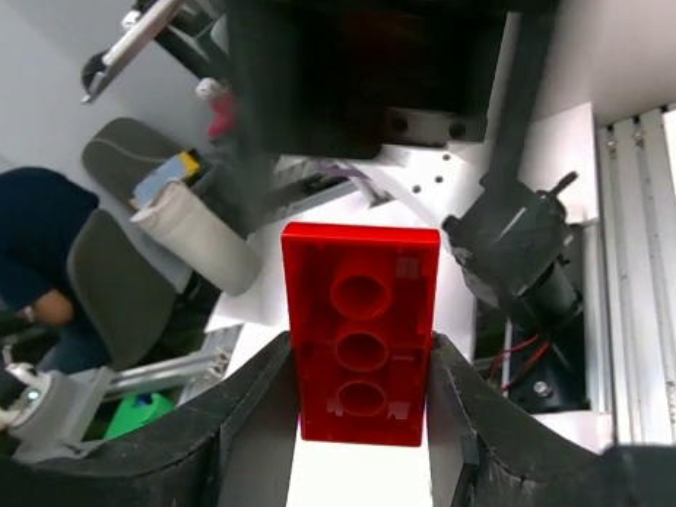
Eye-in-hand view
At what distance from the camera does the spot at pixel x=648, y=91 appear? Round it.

0.63 m, roughly.

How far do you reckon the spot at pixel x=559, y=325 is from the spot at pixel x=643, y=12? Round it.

That's roughly 0.34 m.

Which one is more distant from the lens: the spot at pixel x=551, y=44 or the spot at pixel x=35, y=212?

That would be the spot at pixel x=35, y=212.

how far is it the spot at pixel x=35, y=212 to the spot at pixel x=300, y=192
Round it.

My estimate is 1.04 m.

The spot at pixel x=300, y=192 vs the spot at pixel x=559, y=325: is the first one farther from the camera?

yep

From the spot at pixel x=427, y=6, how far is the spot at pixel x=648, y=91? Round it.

The distance is about 0.58 m.

